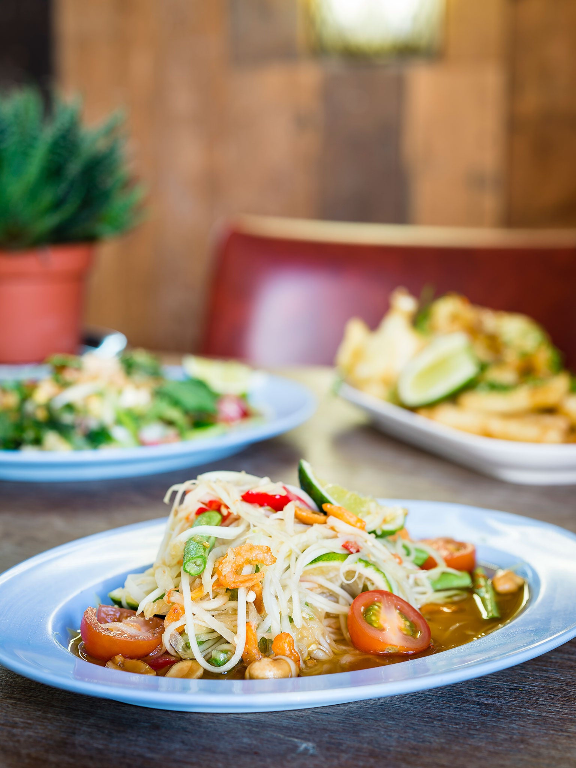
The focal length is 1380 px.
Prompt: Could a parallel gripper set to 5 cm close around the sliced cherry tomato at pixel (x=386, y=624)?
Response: Yes.

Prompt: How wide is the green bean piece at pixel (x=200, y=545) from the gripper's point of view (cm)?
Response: To fit around the green bean piece at pixel (x=200, y=545), the fingers should spread 1.0 cm.

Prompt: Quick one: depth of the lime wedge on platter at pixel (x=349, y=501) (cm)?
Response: Relative to the camera, the lime wedge on platter at pixel (x=349, y=501) sits at a depth of 63.4 cm.

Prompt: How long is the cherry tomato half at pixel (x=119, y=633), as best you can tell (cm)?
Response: From one end to the other, the cherry tomato half at pixel (x=119, y=633) is roughly 3.3 cm.

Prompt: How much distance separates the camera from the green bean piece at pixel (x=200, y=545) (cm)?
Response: The green bean piece at pixel (x=200, y=545) is at a depth of 58.0 cm.

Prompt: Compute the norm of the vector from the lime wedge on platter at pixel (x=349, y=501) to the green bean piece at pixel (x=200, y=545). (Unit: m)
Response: The estimated distance from the green bean piece at pixel (x=200, y=545) to the lime wedge on platter at pixel (x=349, y=501) is 0.086 m.

